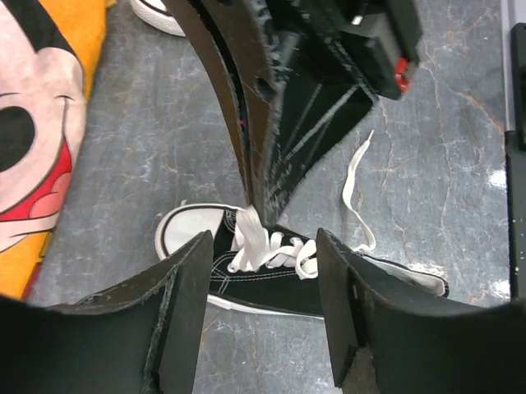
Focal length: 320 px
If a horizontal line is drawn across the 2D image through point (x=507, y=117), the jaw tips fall below it.
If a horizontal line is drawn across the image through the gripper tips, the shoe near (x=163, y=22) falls above it.
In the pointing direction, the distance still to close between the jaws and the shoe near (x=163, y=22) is 34cm.
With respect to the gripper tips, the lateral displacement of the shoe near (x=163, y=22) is 13cm left.
